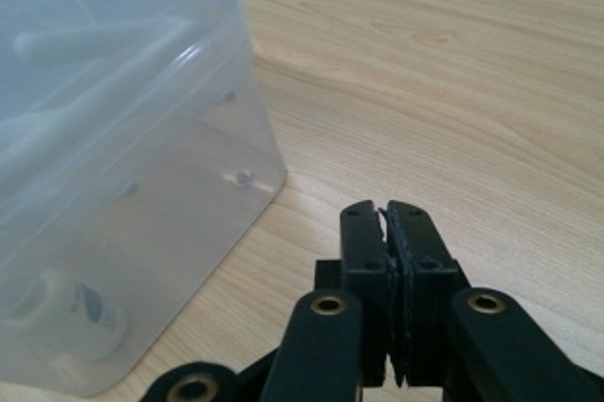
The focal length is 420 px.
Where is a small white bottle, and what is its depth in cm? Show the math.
Location: (63, 317)
Opposite edges: (48, 353), (90, 287)
Size in the image = sqrt((90 - 48)^2 + (353 - 287)^2) = 78 px
True size ≈ 3.1 cm
Depth = focal length * true size / size in the image = 420 * 3.1 / 78 = 16.7 cm
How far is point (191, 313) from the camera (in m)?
0.226
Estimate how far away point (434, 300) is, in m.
0.077
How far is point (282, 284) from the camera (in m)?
0.229
